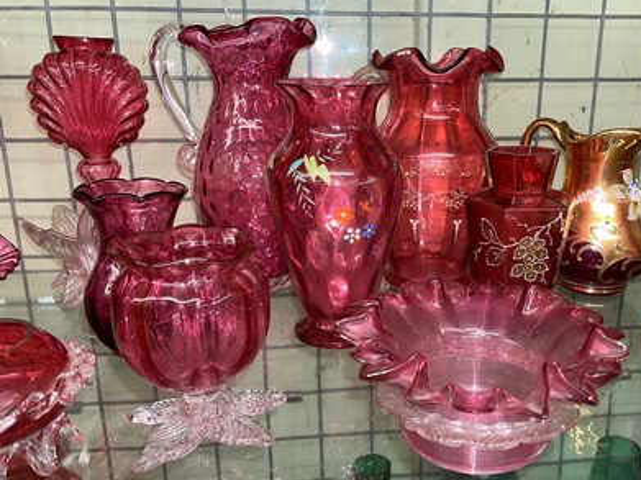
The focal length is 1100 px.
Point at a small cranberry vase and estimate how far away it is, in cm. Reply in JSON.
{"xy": [333, 200], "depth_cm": 67.4}
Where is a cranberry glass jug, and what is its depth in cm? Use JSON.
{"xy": [236, 122], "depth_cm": 72.3}
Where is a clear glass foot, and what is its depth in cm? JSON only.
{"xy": [204, 423], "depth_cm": 62.9}
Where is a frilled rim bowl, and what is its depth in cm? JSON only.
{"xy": [482, 349], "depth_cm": 69.1}
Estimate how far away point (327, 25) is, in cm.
79.7
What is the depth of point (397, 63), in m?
0.729
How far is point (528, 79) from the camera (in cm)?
83.6
